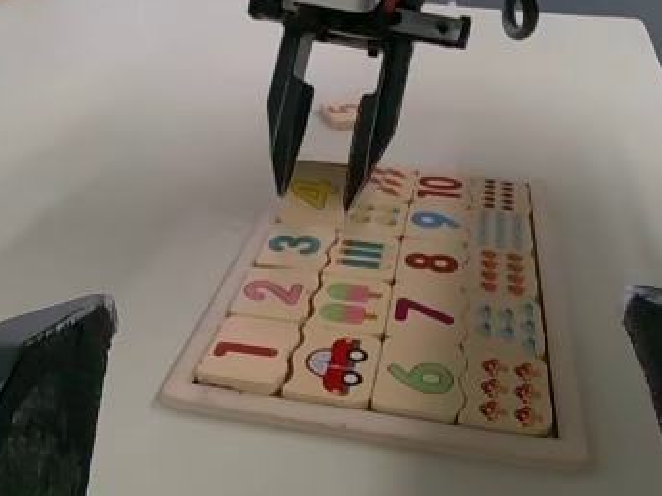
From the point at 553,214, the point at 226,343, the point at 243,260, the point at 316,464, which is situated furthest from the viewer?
the point at 553,214

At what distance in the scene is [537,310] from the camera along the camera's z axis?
28.6cm

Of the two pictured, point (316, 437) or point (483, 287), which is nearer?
point (316, 437)

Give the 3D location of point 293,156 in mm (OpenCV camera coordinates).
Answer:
(-18, -43, 357)

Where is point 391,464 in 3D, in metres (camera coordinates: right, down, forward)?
(0.017, 0.063, 0.221)

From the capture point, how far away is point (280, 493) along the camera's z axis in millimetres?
209

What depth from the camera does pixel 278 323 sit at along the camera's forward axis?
10.62 inches

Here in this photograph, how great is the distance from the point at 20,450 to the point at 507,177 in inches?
13.89

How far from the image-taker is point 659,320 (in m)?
0.10

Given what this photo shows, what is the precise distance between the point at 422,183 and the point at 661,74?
298 millimetres

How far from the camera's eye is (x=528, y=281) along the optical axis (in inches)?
11.94

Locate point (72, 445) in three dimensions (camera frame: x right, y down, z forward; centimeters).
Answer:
(-2.9, 2.2, 8.4)

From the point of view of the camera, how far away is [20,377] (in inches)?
2.74

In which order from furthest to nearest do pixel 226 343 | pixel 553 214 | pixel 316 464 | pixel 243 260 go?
pixel 553 214, pixel 243 260, pixel 226 343, pixel 316 464

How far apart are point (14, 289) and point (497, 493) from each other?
0.19 m

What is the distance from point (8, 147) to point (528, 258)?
0.28 metres

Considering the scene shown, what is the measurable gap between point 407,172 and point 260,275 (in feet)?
0.40

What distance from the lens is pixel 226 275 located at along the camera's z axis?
0.978 ft

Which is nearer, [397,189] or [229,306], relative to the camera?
[229,306]

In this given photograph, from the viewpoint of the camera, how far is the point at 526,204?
14.28 inches

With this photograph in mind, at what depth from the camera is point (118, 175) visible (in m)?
0.38

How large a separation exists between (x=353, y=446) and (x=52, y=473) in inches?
6.18

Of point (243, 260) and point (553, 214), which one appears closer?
point (243, 260)
